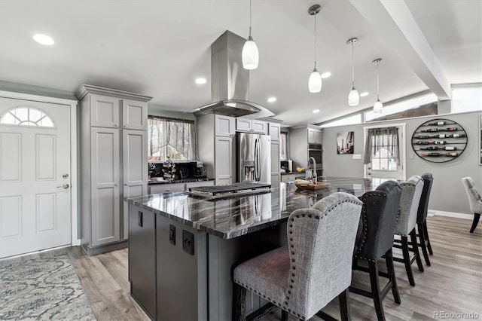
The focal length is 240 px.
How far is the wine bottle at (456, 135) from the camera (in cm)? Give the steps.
Opposite edges: (446, 136), (466, 135)
Actual span: about 39.5 cm
Apparent span = sqrt((466 - 446)^2 + (136 - 135)^2) = 20 px
Depth = focal length * actual span / apparent span = 240 * 39.5 / 20 = 474.0 cm
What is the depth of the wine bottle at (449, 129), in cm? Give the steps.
Opposite edges: (439, 129), (458, 129)
Actual span: about 37.4 cm
Apparent span = 458 - 439 = 19 px
Depth = focal length * actual span / apparent span = 240 * 37.4 / 19 = 472.4 cm
